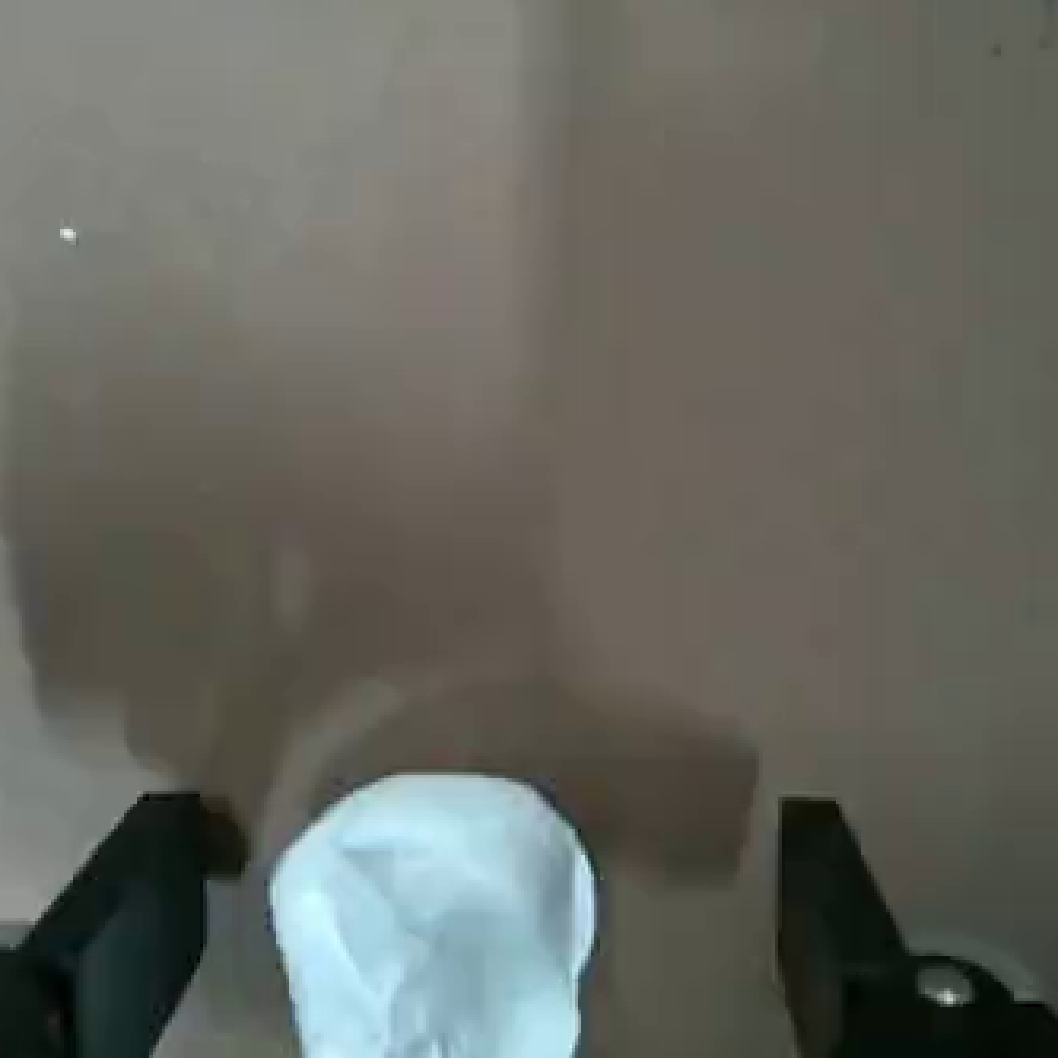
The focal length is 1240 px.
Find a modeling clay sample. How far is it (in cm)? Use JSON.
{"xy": [436, 970], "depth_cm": 14.5}
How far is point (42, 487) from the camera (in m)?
0.14
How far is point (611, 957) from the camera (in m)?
0.16
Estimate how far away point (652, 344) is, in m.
0.14
